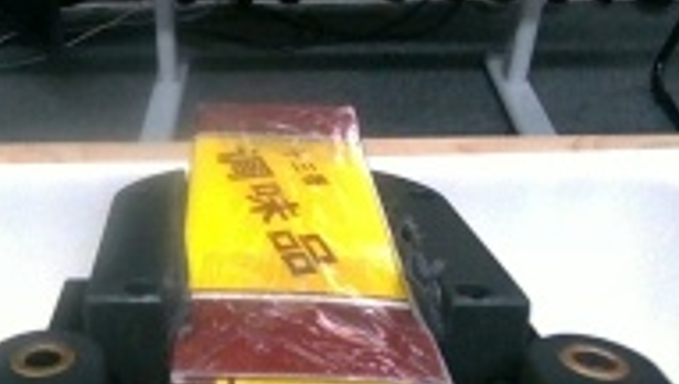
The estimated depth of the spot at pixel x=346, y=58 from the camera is 1.94 m.
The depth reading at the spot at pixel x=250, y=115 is 0.09 m.
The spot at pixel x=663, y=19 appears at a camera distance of 2.24 m.
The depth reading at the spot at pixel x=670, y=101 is 1.81 m.
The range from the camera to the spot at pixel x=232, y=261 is 0.07 m.
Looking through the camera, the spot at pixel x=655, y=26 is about 2.20 m away.
